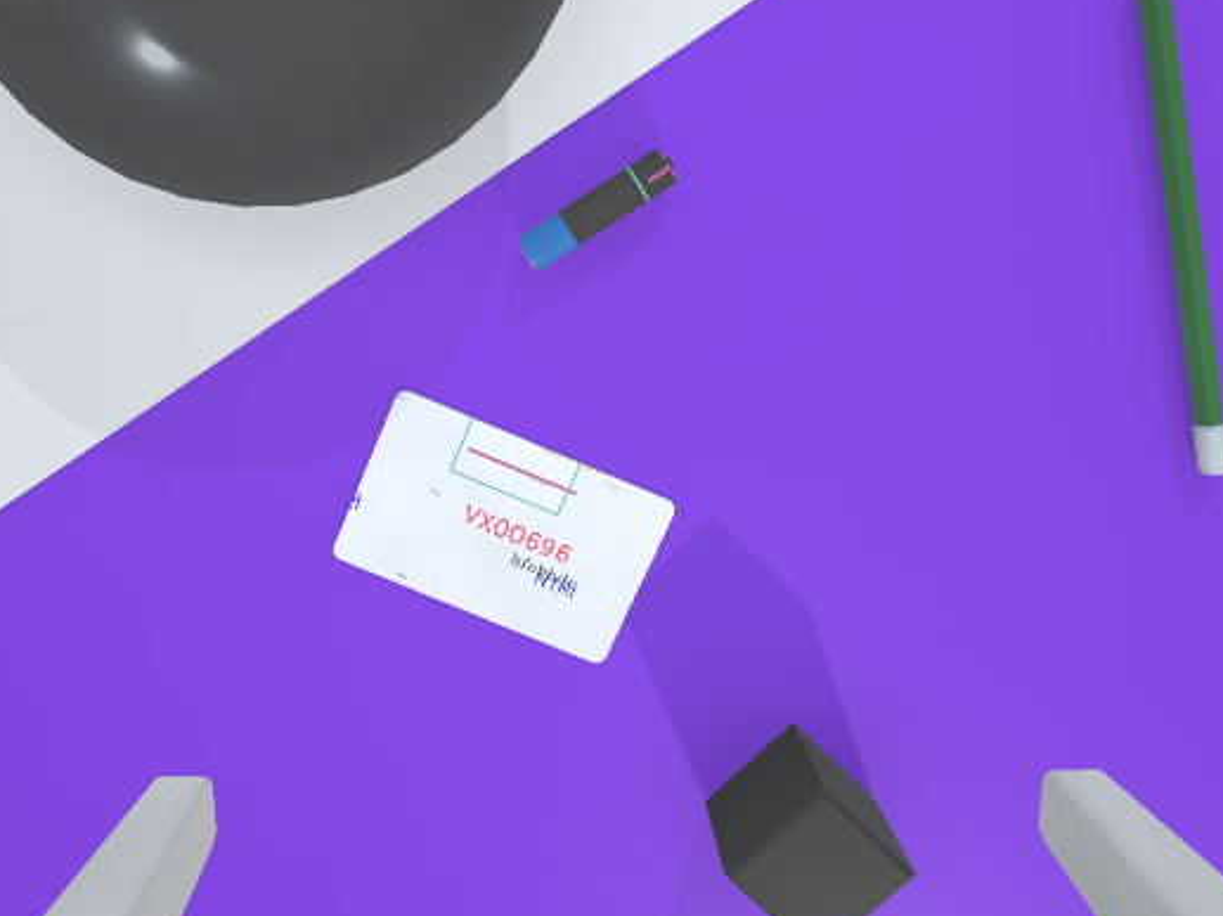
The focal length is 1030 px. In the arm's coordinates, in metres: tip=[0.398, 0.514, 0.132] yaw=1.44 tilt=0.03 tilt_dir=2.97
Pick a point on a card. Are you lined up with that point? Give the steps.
Card: pixel (502, 526)
Where the gripper would land: (574, 455)
Gap right in the image ≈ -0.021 m
Gap up in the image ≈ -0.020 m
Image right, in the arm's axes = (cos(yaw), sin(yaw)) = (cos(1.44), sin(1.44)) = (0.130, 0.991)
Image up, in the arm's axes = (-sin(yaw), cos(yaw)) = (-0.991, 0.130)
Move = gap right · image right + gap up · image up = -0.021 · (0.130, 0.991) + (-0.020) · (-0.991, 0.130) = (0.017, -0.023) m
Target = tip + move = (0.398, 0.514) + (0.017, -0.023) = (0.415, 0.491) m
Length of the move = √(0.017² + (-0.023)²) = 0.029 m
Lined up (within 0.02 m)? 0.029 ≥ 0.02, so no
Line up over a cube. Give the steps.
Cube: pixel (805, 839)
Where the gripper would land: (574, 455)
Gap right in the image ≈ 0.059 m
Gap up in the image ≈ -0.095 m
Image right, in the arm's axes = (cos(yaw), sin(yaw)) = (cos(1.44), sin(1.44)) = (0.130, 0.991)
Image up, in the arm's axes = (-sin(yaw), cos(yaw)) = (-0.991, 0.130)
Move = gap right · image right + gap up · image up = 0.059 · (0.130, 0.991) + (-0.095) · (-0.991, 0.130) = (0.102, 0.046) m
Target = tip + move = (0.398, 0.514) + (0.102, 0.046) = (0.500, 0.560) m
Length of the move = √(0.102² + 0.046²) = 0.112 m
Lined up already (within 0.02 m)? 0.112 ≥ 0.02, so no
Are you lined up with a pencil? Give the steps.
Pencil: pixel (1183, 216)
Where the gripper would land: (574, 455)
Gap right in the image ≈ 0.161 m
Gap up in the image ≈ 0.066 m
Image right, in the arm's axes = (cos(yaw), sin(yaw)) = (cos(1.44), sin(1.44)) = (0.130, 0.991)
Image up, in the arm's axes = (-sin(yaw), cos(yaw)) = (-0.991, 0.130)
Move = gap right · image right + gap up · image up = 0.161 · (0.130, 0.991) + 0.066 · (-0.991, 0.130) = (-0.044, 0.168) m
Target = tip + move = (0.398, 0.514) + (-0.044, 0.168) = (0.354, 0.682) m
Length of the move = √((-0.044)² + 0.168²) = 0.174 m
Lined up (within 0.02 m)? 0.174 ≥ 0.02, so no
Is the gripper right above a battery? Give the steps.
Battery: pixel (597, 209)
Where the gripper would land: (574, 455)
Gap right in the image ≈ 0.006 m
Gap up in the image ≈ 0.069 m
Image right, in the arm's axes = (cos(yaw), sin(yaw)) = (cos(1.44), sin(1.44)) = (0.130, 0.991)
Image up, in the arm's axes = (-sin(yaw), cos(yaw)) = (-0.991, 0.130)
Move = gap right · image right + gap up · image up = 0.006 · (0.130, 0.991) + 0.069 · (-0.991, 0.130) = (-0.068, 0.015) m
Target = tip + move = (0.398, 0.514) + (-0.068, 0.015) = (0.330, 0.529) m
Length of the move = √((-0.068)² + 0.015²) = 0.070 m
Lined up (within 0.02 m)? 0.070 ≥ 0.02, so no
